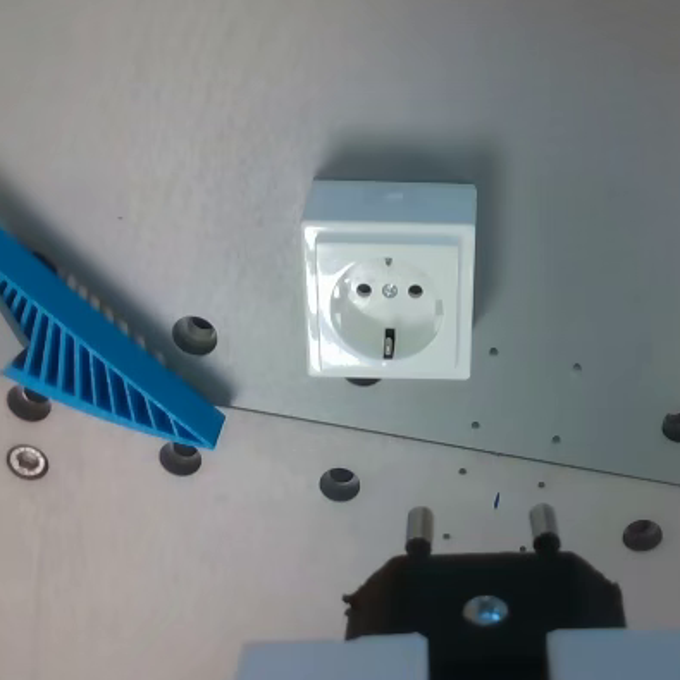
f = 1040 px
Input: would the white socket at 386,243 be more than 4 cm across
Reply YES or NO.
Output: YES
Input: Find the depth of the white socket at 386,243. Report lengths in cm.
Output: approximately 34.9 cm
